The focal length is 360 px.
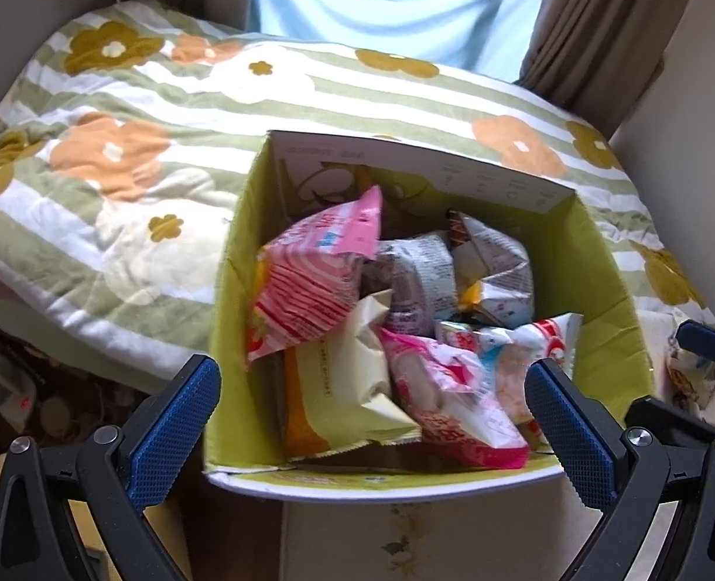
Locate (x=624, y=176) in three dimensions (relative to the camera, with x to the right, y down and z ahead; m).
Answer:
(0.881, -0.358, 0.909)

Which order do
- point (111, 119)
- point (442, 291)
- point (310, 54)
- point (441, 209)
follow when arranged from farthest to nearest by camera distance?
point (310, 54)
point (111, 119)
point (441, 209)
point (442, 291)

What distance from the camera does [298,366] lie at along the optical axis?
23.8cm

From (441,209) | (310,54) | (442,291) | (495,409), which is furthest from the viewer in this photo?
(310,54)

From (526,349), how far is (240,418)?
0.21 metres

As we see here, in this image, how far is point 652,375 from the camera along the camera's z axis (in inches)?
8.39

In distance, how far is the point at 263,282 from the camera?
8.78 inches

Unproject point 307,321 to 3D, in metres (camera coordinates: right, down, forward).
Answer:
(-0.031, 0.020, 0.226)

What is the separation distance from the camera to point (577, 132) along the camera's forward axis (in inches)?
39.49

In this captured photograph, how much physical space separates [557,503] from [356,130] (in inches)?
31.28

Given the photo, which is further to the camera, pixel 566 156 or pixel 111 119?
pixel 566 156

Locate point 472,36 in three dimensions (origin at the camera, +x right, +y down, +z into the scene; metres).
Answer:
(0.413, -0.913, 1.023)

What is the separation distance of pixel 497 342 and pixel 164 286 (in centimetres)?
46.9

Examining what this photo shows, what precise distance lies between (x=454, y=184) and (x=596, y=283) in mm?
165

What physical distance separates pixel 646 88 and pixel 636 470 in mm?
1505

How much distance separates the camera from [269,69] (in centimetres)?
81.5

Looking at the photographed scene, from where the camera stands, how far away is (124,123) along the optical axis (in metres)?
0.60

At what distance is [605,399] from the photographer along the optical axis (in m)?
0.25

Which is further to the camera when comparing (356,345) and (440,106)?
(440,106)

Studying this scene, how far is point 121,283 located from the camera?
480 millimetres

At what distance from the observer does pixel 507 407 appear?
24.7cm

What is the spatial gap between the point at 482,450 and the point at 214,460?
0.16m

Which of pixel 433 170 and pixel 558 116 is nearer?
pixel 433 170
